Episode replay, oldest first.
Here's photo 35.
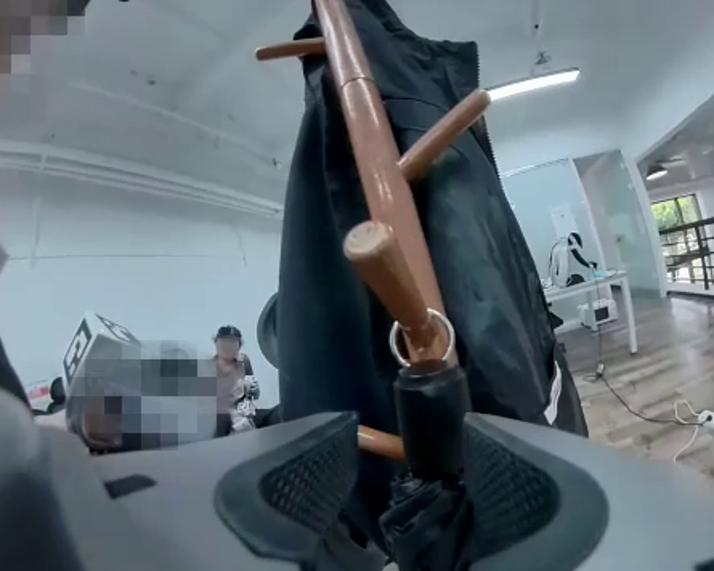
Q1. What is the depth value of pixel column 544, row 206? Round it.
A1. Maybe 2.8 m.

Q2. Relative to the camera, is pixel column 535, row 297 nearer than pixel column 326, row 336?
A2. yes

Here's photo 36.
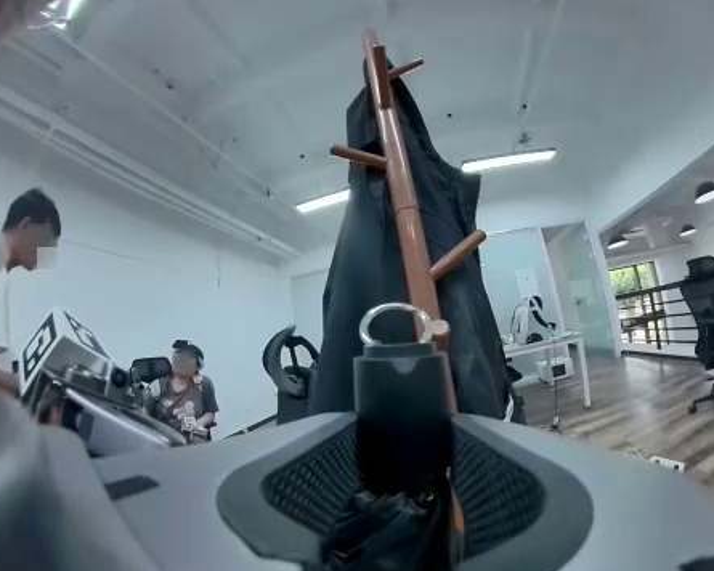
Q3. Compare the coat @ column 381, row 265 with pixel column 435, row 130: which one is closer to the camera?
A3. the coat @ column 381, row 265

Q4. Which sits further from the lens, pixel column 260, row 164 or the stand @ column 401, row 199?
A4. My answer is pixel column 260, row 164.

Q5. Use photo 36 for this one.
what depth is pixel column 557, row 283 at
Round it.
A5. I'd say 3.2 m.

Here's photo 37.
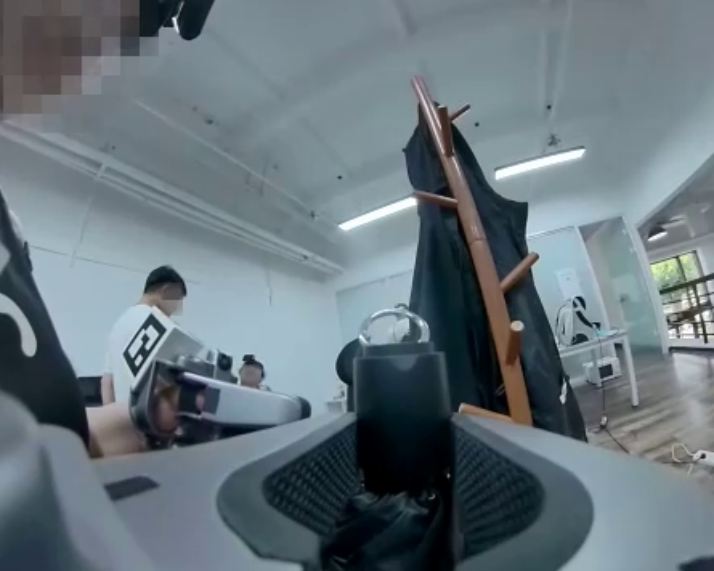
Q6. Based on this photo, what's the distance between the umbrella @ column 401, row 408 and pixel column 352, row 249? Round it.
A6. The distance is about 4.8 m.

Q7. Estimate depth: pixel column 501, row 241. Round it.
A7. It's 0.4 m away.

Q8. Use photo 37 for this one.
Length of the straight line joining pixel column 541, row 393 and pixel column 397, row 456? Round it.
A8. I'd say 0.3 m.

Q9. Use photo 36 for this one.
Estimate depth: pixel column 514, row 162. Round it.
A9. Its depth is about 2.5 m.

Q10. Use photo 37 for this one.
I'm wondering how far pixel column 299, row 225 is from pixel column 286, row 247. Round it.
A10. Best guess: 0.6 m.

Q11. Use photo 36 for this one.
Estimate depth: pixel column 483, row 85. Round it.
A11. Around 2.3 m.

